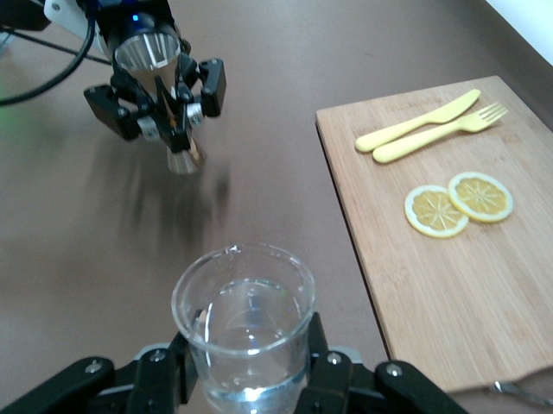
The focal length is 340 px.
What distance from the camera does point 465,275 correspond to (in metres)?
0.281

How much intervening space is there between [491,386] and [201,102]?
0.304 m

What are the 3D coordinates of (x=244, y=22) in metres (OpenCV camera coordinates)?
(-0.063, -0.348, 0.622)

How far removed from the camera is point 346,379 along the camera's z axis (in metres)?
0.106

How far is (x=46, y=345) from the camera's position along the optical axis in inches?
12.30

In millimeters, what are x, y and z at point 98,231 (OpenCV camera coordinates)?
(-206, 26, 382)

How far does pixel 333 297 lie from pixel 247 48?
0.454 meters

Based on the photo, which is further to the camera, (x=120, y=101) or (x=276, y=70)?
(x=276, y=70)

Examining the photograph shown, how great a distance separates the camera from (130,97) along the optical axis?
0.274 meters

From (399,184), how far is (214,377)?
0.280 meters

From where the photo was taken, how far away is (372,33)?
54.5 centimetres

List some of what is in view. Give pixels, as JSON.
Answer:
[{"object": "glass beaker", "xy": [246, 320]}]

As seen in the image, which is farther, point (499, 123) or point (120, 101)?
point (499, 123)

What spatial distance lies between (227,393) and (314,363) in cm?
3.5

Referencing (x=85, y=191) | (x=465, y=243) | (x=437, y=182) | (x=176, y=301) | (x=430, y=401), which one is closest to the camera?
(x=430, y=401)

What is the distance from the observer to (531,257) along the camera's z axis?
282 mm

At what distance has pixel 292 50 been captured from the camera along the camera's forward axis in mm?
546

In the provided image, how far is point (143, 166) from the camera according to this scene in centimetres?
43.5
